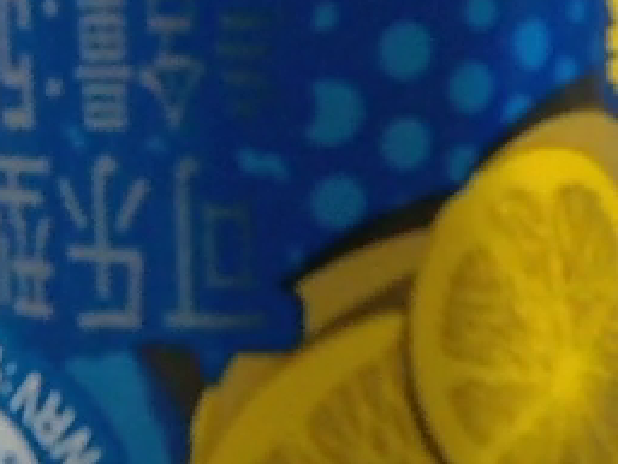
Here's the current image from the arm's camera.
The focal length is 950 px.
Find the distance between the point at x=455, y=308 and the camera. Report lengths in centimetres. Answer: approx. 5.0 centimetres
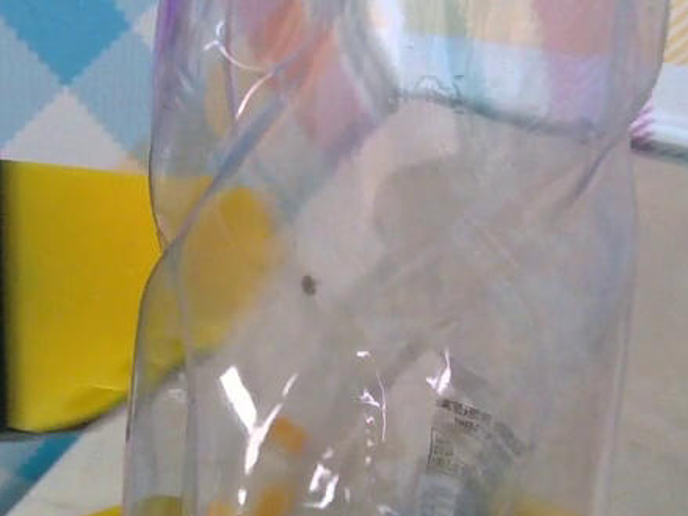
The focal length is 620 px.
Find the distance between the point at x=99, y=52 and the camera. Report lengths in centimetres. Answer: approx. 57.5 centimetres
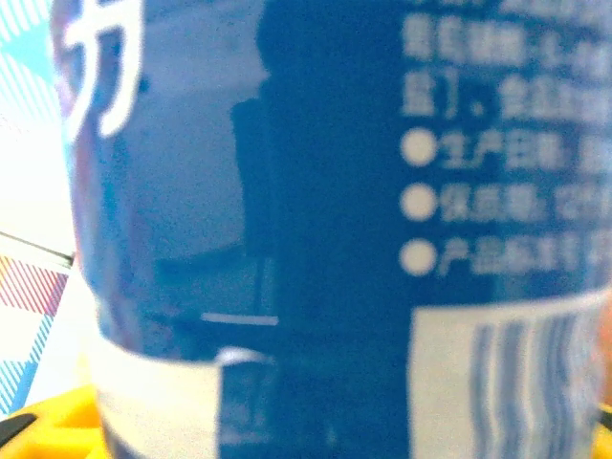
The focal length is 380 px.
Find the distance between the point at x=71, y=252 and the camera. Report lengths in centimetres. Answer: approx. 75.3 centimetres
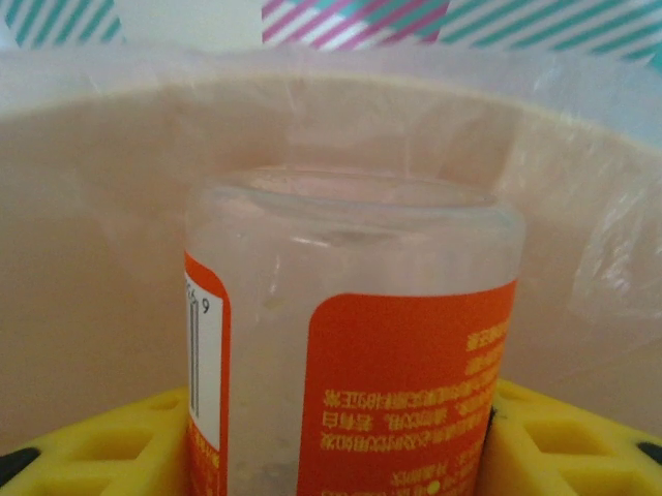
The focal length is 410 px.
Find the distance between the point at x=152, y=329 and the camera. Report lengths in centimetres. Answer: approx. 11.2 centimetres
